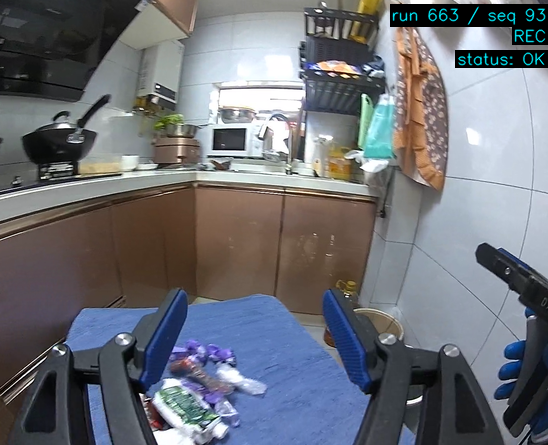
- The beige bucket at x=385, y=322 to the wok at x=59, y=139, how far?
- 1445 millimetres
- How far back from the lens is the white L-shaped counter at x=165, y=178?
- 869 millimetres
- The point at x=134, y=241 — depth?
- 731 millimetres
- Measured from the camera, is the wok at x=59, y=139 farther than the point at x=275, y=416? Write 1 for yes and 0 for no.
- 1
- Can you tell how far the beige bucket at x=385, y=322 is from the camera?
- 943 millimetres
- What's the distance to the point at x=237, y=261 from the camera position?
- 1240 millimetres
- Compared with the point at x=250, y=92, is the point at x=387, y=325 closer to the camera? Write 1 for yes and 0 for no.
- 1
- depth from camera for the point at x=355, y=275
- 1174 millimetres
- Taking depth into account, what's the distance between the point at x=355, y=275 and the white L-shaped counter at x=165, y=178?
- 1004 millimetres
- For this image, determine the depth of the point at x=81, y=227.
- 478 millimetres
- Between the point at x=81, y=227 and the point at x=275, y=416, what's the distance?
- 621 millimetres
